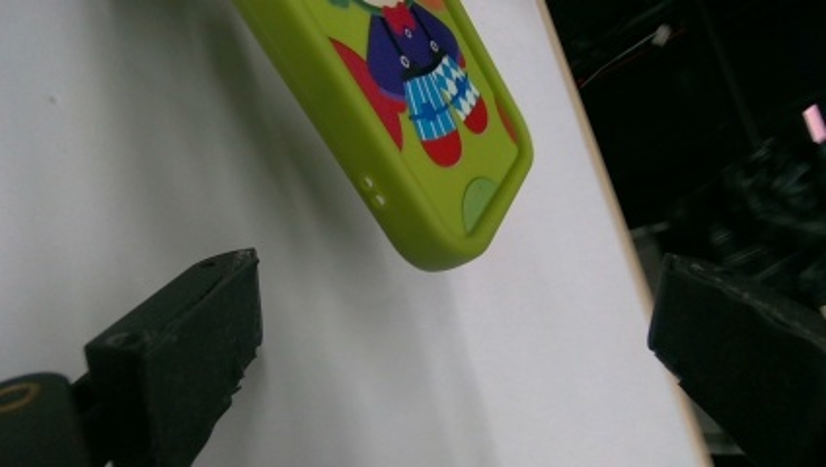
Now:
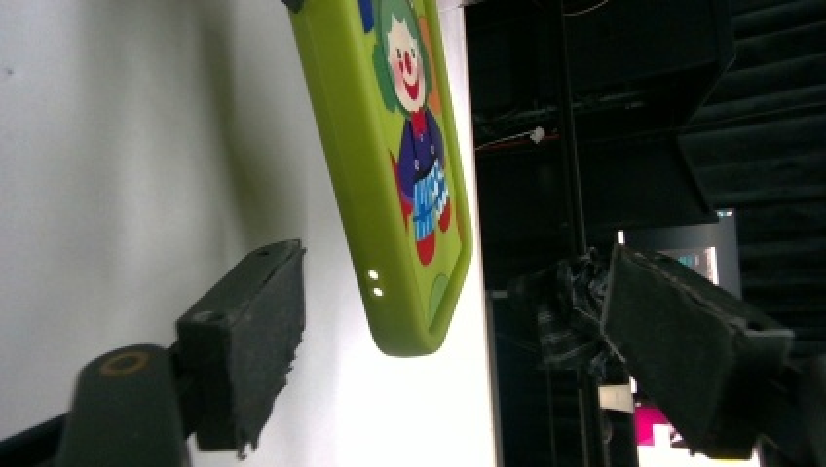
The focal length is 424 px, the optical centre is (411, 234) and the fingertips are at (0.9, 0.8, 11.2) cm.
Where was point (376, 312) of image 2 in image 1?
[388, 222]
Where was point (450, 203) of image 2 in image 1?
[485, 103]
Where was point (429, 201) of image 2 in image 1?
[439, 100]
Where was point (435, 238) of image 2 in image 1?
[460, 138]
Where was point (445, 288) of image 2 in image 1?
[492, 193]
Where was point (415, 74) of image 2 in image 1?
out of view
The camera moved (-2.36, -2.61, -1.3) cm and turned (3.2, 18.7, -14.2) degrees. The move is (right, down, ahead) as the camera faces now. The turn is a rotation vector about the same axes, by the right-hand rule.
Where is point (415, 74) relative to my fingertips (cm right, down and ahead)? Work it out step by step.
Same point in image 1: out of view, so can't triangulate
Depth ≈ 12.5 cm
Right of the camera = (x - centre x) × depth / focal length = (415 - 411) × 12.5 / 424 = 0.1 cm
Down from the camera = (y - centre y) × depth / focal length = (74 - 234) × 12.5 / 424 = -4.7 cm
From the fingertips = (right, down, depth) - fingertips = (0.1, -4.7, 12.5) - (0.9, 0.8, 11.2) = (-0.8, -5.5, 1.3) cm
Would closing now pinch that exact spot? no
